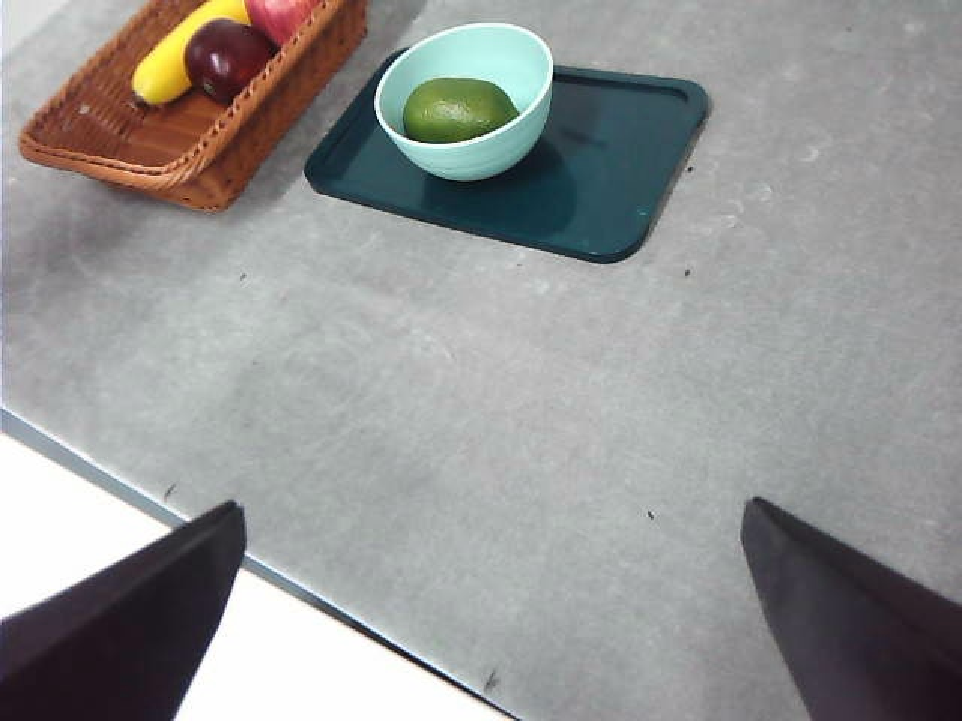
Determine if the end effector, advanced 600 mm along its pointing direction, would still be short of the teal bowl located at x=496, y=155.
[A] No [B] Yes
A

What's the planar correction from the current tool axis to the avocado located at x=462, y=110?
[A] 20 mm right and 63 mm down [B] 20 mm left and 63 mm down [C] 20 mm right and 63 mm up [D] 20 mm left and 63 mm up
D

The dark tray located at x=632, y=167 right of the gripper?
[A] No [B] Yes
B

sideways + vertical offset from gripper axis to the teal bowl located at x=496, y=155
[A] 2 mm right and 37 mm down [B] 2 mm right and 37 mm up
B

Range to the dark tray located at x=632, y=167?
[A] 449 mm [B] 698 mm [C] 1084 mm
A

